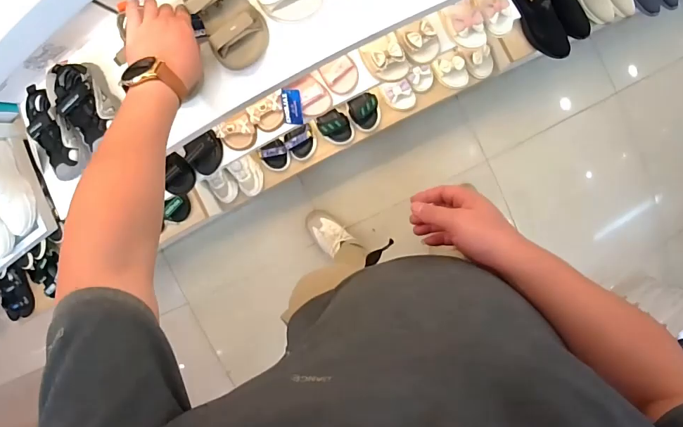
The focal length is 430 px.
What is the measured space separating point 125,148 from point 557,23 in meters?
1.116

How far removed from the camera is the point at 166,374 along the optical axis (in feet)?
0.894

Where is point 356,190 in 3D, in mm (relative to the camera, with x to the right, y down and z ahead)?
(53, -79, 1489)

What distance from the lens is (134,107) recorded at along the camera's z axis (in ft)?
1.265

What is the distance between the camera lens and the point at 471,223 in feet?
1.448

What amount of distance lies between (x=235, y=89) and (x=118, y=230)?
1.028ft

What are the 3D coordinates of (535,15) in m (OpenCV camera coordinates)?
(0.537, -0.533, 1.001)

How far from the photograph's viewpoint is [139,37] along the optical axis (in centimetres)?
45.0

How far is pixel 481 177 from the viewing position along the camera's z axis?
4.925 feet

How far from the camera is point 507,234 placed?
1.382 feet

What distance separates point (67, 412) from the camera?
201 millimetres

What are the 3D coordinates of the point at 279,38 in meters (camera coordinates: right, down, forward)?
(-0.080, -0.241, 0.555)

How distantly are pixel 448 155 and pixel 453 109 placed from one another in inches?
6.29

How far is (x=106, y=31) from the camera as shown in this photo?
0.623 m

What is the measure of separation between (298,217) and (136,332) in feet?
4.068

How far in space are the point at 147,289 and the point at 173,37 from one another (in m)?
0.306

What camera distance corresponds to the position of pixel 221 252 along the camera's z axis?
1.543m
